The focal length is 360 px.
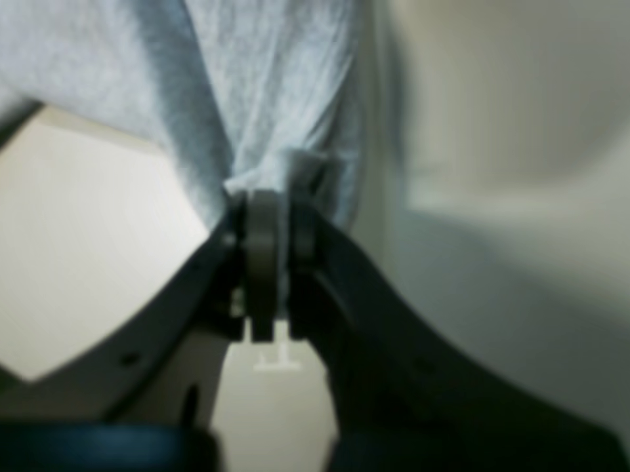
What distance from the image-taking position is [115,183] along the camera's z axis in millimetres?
221

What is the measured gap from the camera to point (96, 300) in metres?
0.232

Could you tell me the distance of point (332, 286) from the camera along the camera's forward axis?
79 millimetres

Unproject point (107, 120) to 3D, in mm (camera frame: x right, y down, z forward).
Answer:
(-131, -72, 212)

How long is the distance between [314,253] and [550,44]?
0.391 ft

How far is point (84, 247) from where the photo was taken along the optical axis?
9.21 inches

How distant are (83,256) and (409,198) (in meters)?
0.218

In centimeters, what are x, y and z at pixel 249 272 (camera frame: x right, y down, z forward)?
(-1.7, 0.9, 9.0)

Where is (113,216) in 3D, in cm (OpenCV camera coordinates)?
(-13.3, -1.3, 22.4)

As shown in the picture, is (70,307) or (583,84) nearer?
(583,84)

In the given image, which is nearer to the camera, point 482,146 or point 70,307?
point 482,146

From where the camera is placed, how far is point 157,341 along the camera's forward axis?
6.0cm

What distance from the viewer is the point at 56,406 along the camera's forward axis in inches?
1.77

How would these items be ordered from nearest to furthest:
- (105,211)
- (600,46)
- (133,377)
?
(133,377) → (600,46) → (105,211)

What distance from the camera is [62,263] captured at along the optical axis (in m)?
0.242

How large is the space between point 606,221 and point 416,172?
0.213 feet

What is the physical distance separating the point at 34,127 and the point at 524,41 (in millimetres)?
304

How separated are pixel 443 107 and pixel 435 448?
0.138 meters

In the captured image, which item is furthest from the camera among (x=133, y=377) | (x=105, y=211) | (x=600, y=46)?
(x=105, y=211)

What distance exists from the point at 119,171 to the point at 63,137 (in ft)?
0.199

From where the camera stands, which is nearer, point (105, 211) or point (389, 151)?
point (389, 151)

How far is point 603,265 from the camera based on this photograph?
13.4 cm

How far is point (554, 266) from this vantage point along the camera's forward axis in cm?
13.9
